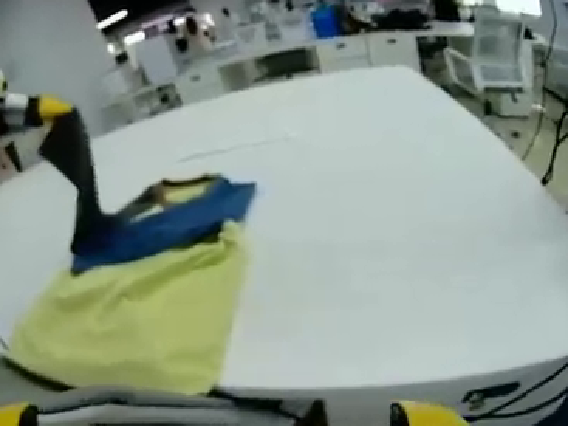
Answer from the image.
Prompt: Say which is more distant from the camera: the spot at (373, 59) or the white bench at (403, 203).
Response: the spot at (373, 59)

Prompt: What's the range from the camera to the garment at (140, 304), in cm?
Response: approx. 38.2cm

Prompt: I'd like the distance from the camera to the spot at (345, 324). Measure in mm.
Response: approx. 312mm

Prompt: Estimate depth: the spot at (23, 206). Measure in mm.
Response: approx. 927mm

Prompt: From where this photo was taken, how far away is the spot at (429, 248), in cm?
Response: approx. 37.3cm

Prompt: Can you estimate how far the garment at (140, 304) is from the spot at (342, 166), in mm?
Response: approx. 402mm

